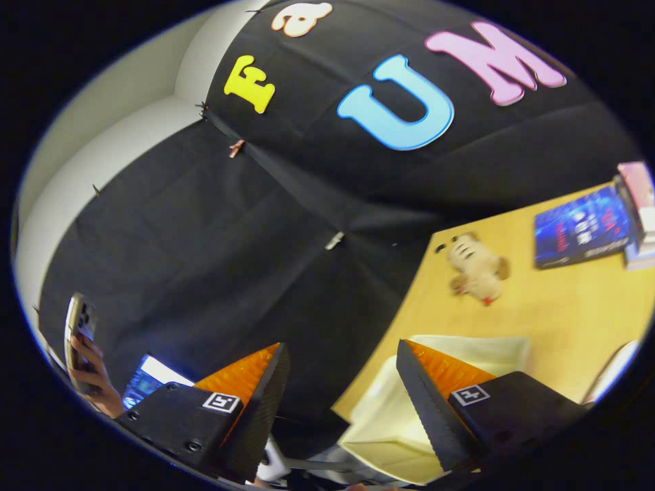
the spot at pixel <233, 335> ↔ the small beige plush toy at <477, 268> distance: 869 mm
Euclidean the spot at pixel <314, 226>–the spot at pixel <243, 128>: 685 mm
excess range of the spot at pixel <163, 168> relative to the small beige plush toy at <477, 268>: 409 mm
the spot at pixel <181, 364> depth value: 631 mm
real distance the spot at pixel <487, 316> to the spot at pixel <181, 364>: 1049 mm
